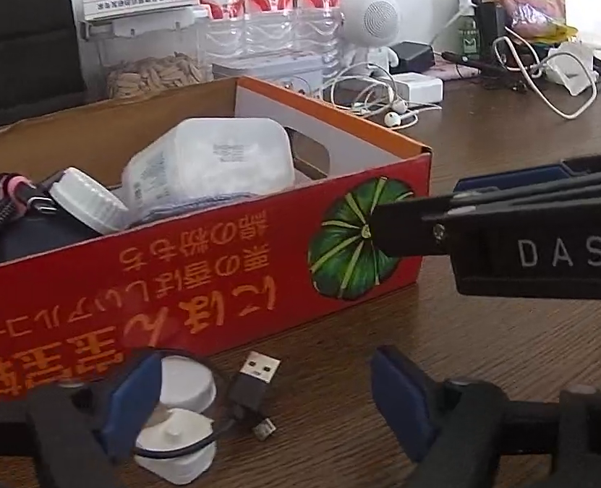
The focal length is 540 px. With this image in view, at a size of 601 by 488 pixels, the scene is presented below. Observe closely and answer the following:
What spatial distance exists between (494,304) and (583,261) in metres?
0.167

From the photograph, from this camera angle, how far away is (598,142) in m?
0.469

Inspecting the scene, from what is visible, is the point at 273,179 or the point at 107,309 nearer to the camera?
the point at 107,309

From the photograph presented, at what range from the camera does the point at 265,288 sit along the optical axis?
224mm

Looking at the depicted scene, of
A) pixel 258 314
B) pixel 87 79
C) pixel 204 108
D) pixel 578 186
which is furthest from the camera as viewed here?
pixel 87 79

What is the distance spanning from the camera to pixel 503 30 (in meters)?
0.727

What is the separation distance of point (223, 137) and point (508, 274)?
0.168 meters

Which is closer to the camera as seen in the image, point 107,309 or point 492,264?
point 492,264

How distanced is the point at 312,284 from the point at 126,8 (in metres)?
0.296

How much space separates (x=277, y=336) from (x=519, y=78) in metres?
0.596

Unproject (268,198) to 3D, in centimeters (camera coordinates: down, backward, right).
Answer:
(-1.7, -20.4, -1.2)

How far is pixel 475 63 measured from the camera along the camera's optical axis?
72.0 centimetres

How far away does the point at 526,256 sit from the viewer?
4.13 inches

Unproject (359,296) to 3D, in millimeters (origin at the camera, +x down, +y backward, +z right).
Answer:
(25, -256, 28)

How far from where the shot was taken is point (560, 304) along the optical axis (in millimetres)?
250

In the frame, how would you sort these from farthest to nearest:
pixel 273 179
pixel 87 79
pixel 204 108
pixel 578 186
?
pixel 87 79 > pixel 204 108 > pixel 273 179 > pixel 578 186

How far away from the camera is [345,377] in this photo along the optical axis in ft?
0.709

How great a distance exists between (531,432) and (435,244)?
7.8 cm

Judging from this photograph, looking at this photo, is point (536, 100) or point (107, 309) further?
point (536, 100)

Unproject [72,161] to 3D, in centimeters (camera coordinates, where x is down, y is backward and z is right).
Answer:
(-6.1, -37.3, -16.9)

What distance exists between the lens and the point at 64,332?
0.609 feet

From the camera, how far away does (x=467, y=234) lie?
0.117 metres

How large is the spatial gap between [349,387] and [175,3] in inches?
13.46
